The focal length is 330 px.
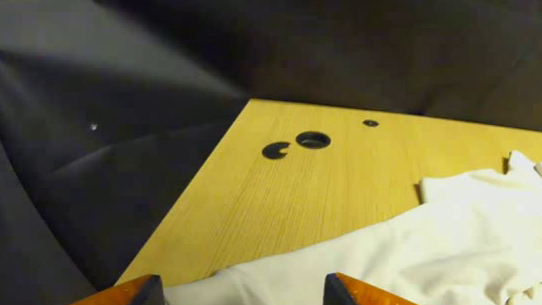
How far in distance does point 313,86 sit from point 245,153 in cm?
21.0

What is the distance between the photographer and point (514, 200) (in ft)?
1.113

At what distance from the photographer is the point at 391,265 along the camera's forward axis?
26.3cm

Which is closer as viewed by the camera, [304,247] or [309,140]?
[304,247]

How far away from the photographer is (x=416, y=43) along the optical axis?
44.5cm

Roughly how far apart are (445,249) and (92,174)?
56.0 centimetres

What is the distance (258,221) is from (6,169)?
426 mm

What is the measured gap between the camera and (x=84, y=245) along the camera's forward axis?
0.515 meters

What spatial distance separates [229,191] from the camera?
14.89 inches

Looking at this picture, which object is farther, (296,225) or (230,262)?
(296,225)

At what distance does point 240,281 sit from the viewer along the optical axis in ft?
0.812

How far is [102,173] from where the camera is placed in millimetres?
531

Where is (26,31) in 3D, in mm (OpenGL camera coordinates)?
(-390, 220, -369)

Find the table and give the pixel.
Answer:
(285, 192)

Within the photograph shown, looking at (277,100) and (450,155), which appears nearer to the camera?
(450,155)

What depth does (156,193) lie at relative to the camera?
23.09 inches

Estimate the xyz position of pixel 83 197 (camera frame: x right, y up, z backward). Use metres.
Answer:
(-0.344, -0.098, -0.513)

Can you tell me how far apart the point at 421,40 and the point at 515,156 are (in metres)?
0.269
